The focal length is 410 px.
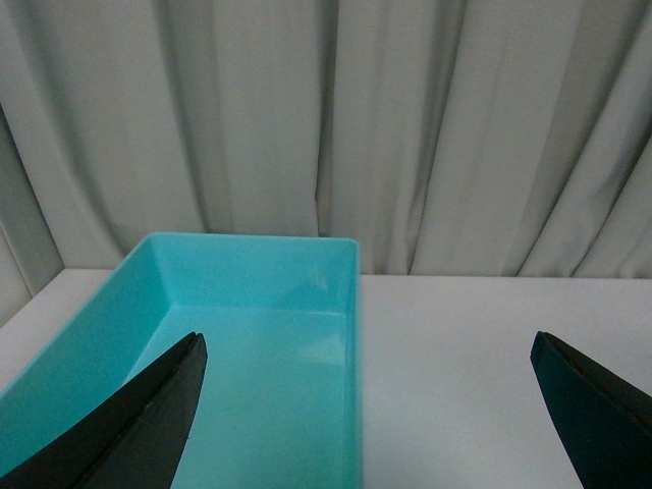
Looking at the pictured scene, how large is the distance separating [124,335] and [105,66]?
283 mm

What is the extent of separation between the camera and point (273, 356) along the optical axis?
43.9 centimetres

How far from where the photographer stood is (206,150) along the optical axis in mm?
478

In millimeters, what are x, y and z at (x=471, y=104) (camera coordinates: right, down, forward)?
(151, -152, 420)

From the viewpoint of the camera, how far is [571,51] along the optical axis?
39.5 cm

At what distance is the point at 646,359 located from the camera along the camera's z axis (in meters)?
0.448

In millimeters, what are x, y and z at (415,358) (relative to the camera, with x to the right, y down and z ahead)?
(97, 117, 442)

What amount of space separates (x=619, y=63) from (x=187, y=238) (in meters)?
0.492

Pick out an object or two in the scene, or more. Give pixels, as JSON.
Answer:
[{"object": "turquoise bin", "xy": [351, 307]}]

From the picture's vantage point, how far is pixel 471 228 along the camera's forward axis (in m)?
0.517

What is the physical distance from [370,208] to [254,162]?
0.496 feet

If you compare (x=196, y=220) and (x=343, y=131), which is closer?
(x=343, y=131)

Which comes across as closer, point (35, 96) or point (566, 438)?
point (566, 438)

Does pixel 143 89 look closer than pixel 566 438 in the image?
No

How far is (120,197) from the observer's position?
51.8 centimetres

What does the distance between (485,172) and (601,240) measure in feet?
0.680

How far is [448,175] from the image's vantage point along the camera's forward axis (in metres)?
0.470

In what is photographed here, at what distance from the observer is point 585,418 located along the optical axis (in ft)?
0.271
